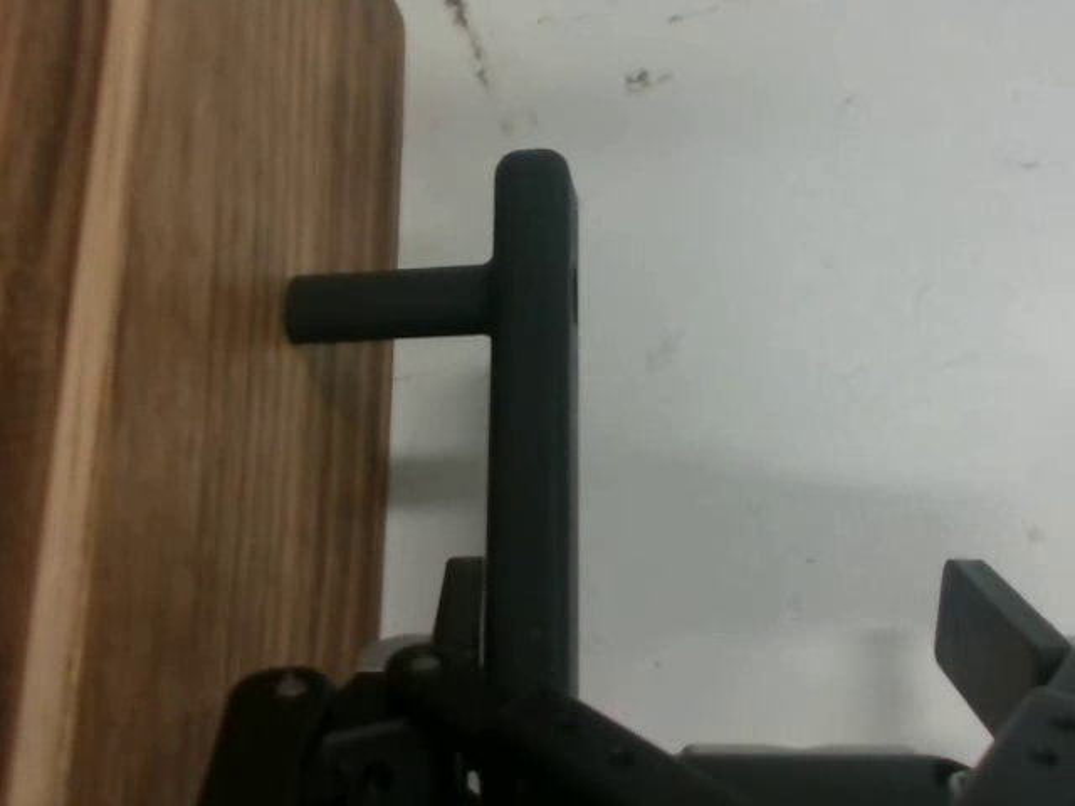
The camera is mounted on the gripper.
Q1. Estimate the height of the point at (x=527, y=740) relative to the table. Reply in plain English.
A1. Relative to the table, the height of the point at (x=527, y=740) is 13.0 cm.

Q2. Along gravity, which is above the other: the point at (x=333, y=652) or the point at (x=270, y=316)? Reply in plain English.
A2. Of the point at (x=333, y=652) and the point at (x=270, y=316), the point at (x=270, y=316) is higher.

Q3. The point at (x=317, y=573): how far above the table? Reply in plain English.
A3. Relative to the table, the height of the point at (x=317, y=573) is 4.4 cm.

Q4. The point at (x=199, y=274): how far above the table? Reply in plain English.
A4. The point at (x=199, y=274) is 10.1 cm above the table.

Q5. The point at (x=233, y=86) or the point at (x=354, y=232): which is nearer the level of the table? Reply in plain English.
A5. Of the point at (x=233, y=86) and the point at (x=354, y=232), the point at (x=354, y=232) is lower.

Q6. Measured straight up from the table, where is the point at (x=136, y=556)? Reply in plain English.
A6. Measured up from the table, the point at (x=136, y=556) is at 10.9 cm.

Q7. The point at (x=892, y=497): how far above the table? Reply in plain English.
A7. Relative to the table, the height of the point at (x=892, y=497) is 0.0 cm.

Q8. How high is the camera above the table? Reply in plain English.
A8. The camera is 24.0 cm above the table.

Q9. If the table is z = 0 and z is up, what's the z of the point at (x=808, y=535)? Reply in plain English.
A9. The point at (x=808, y=535) is 0.0 cm above the table.

